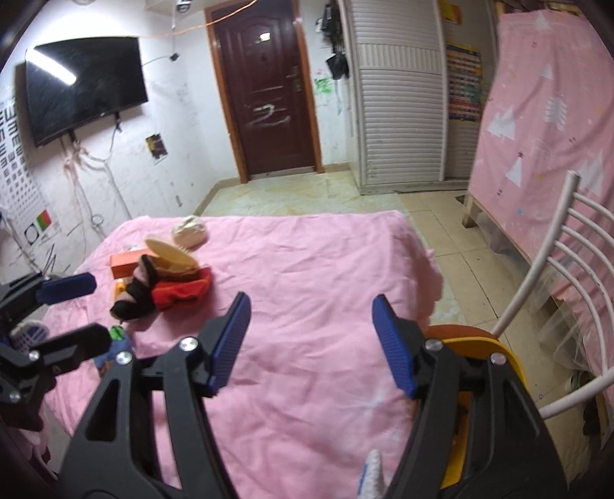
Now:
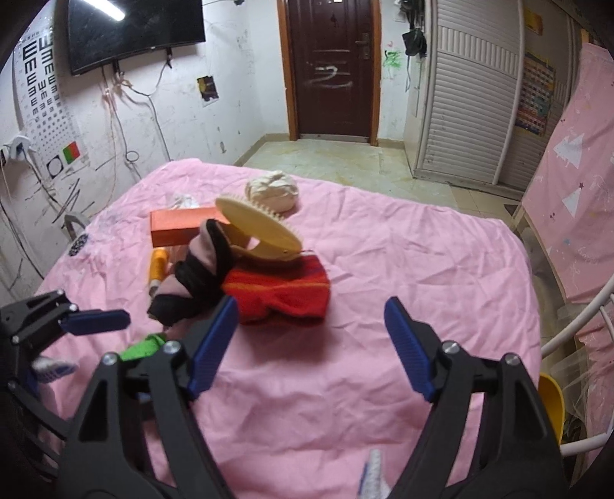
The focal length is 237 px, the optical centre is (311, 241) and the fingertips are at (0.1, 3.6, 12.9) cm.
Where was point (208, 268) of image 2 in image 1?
[144, 283]
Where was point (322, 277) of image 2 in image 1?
[207, 277]
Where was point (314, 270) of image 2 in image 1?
[205, 274]
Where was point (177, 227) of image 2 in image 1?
[127, 263]
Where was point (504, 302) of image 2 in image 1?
[357, 273]
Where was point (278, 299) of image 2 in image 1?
[177, 291]
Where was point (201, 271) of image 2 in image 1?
[141, 285]
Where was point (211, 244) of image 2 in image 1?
[144, 268]
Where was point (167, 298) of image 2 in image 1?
[121, 302]
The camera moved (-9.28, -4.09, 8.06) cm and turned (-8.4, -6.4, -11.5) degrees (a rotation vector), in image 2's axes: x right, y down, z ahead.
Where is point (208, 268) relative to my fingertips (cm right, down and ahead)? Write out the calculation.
Match in image 1: (144, 283)
Lens distortion: noticeable, but triangulation still works here
Without the rotation = (144, 283) rotated by (8.4, 6.4, 11.5) degrees = (180, 217)
Parallax in y = 217 − 268 = -51 px
Pixels from centre = 217 − 241 = -24 px
Depth = (focal length × move down − pixels from centre × move ahead) ÷ parallax = (237 × (-4.09) − (-24) × 8.06) ÷ (-51) = (-969.33 − (-193.44)) ÷ (-51) = -775.89 ÷ (-51) = 15.2 cm
Right of the camera ≈ -7.1 cm
Down from the camera ≈ 1.8 cm
Offset = (right, down, depth) − fingertips = (-7.1, 1.8, 15.2) − (0.1, 3.6, 12.9) = (-7.2, -1.8, 2.3) cm
If I closed now, would that point be between the fingertips? no
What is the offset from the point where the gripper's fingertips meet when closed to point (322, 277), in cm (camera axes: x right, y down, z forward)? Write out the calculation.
Match in image 1: (207, 277)
Lens distortion: too large to triangulate
Depth ≈ 16.3 cm
Right of the camera = (x − centre x) × depth ÷ focal length = (322 − 311) × 16.3 ÷ 237 = 0.8 cm
Down from the camera = (y − centre y) × depth ÷ focal length = (277 − 241) × 16.3 ÷ 237 = 2.5 cm
Offset = (right, down, depth) − fingertips = (0.8, 2.5, 16.3) − (0.1, 3.6, 12.9) = (0.7, -1.1, 3.4) cm
If I closed now, would that point be between the fingertips? no
